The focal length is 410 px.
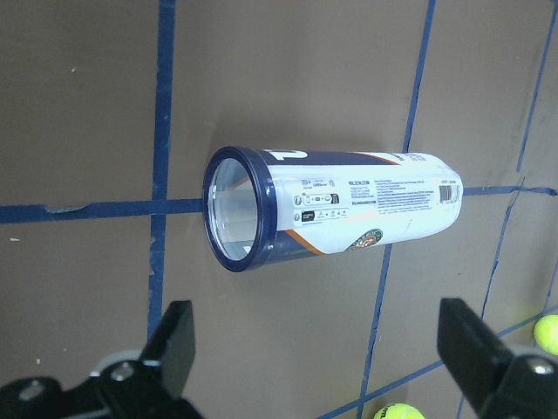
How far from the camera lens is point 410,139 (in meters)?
0.397

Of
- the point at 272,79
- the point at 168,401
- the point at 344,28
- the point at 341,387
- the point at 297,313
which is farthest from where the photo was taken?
the point at 341,387

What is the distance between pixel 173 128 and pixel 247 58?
0.070m

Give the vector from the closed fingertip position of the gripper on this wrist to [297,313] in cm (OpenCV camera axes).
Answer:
(-0.1, 5.6, 20.8)

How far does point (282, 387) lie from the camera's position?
1.241 ft

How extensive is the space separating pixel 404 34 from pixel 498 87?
0.178 metres

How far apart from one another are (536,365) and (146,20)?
244mm

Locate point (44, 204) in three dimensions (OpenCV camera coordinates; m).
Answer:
(-0.135, -0.002, 0.226)

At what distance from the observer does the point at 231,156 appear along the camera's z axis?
0.817ft

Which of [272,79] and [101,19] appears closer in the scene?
[101,19]

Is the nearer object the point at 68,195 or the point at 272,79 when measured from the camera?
the point at 68,195

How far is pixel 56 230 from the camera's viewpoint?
0.765 feet

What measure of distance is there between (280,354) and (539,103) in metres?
0.462

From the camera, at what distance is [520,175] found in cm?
55.3

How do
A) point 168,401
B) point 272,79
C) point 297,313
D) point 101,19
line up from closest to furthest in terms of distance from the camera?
point 168,401, point 101,19, point 272,79, point 297,313

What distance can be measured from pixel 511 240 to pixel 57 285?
576mm

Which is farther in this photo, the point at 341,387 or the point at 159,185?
the point at 341,387

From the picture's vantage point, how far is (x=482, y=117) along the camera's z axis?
462mm

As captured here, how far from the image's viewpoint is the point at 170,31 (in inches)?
9.55

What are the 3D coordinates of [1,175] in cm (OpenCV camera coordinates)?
(-14.8, -1.7, 21.1)

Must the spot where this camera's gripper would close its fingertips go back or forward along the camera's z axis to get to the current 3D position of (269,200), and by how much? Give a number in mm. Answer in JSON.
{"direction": "forward", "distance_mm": 68}

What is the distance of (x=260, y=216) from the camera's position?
22.6 centimetres

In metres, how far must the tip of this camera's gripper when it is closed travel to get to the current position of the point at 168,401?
0.086

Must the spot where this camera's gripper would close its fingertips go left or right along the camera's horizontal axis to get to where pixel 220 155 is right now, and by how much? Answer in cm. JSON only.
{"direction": "left", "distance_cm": 5.4}

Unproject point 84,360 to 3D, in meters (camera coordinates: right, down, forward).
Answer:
(-0.130, 0.098, 0.262)

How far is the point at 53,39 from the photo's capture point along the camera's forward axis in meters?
0.210

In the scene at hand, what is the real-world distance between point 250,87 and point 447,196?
17.8 cm
